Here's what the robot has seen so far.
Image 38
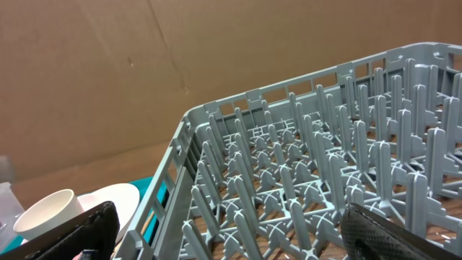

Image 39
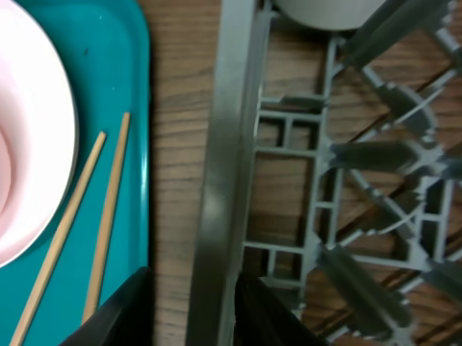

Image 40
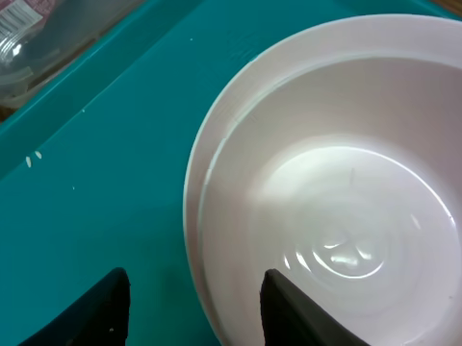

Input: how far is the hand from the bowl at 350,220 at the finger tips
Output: That's about 8.5 centimetres.
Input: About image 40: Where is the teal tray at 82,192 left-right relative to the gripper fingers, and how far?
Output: I'd say 5.8 centimetres left.
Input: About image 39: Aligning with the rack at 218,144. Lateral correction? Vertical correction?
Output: 0.7 centimetres right and 4.2 centimetres up in the gripper's own frame.
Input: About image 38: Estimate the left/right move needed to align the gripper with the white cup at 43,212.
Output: Maybe 25.9 centimetres left.
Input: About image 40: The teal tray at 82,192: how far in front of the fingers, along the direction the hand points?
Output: Around 6.9 centimetres to go.
